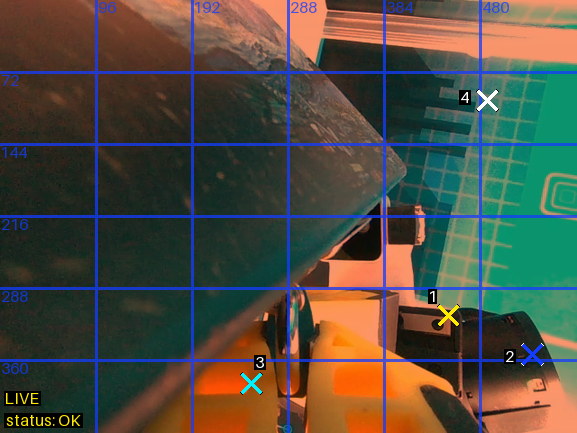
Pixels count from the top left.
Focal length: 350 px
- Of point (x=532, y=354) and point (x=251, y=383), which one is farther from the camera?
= point (x=532, y=354)
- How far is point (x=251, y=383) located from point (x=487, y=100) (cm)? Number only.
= 72.6
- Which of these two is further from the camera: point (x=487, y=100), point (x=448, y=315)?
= point (x=487, y=100)
